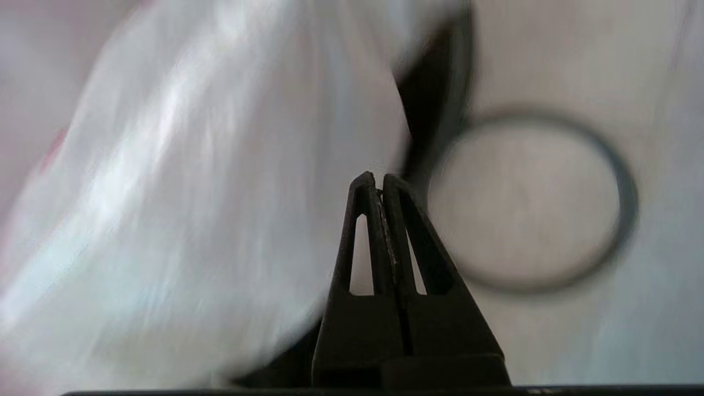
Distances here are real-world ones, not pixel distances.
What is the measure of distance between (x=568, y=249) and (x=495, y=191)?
0.116 meters

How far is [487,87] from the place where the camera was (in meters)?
0.395

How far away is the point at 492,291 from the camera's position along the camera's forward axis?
500 mm

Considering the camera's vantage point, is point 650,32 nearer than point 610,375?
Yes

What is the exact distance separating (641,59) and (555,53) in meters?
0.075

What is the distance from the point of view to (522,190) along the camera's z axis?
16.85 inches

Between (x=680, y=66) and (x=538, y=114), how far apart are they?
122 mm

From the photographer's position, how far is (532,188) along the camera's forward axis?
422 millimetres

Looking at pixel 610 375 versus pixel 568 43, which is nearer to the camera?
pixel 568 43

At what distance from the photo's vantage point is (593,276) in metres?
0.438

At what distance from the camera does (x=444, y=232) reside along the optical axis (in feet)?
1.601

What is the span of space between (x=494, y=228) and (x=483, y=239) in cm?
2.2

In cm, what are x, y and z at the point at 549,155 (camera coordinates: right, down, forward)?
(22.2, -5.1, 40.0)

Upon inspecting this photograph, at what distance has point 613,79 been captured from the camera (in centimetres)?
34.9

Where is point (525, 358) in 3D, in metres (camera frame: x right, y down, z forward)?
(0.252, 0.236, 0.518)

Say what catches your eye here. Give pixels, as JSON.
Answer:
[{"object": "bag", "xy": [193, 192]}, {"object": "dark-grey hoop", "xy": [623, 181]}]

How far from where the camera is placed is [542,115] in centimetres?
38.6
